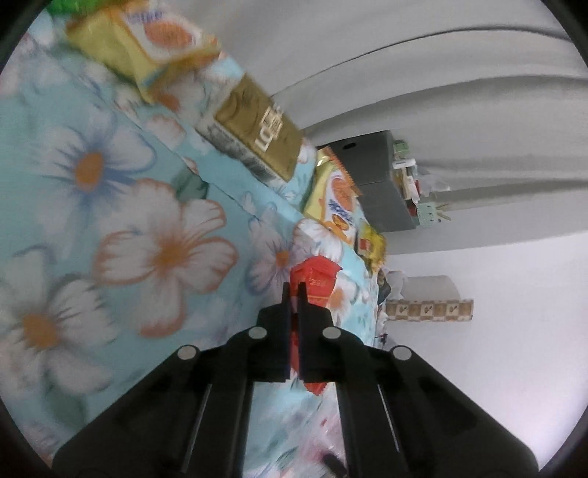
Q: distance from camera to the point at (397,102), in metres? Round it. Leave out the unit.
A: 0.69
Q: How far is the point at (263,327) located from the point at (394,113), in metres? Round it. Leave out the unit.
A: 0.91
Q: In this picture, how far from the camera is the point at (386,76), in metres? Round it. Leave out the unit.
A: 0.58
Q: Let me know the depth of the point at (136,166). [metres] Round it. Leave out the unit.
A: 0.08
Q: Nearer to camera: the point at (363,54), or the point at (263,327)?
A: point at (263,327)
Q: Guess how far the point at (394,113) is from the lens. [metres] Round it. Leave out the unit.
A: 0.73
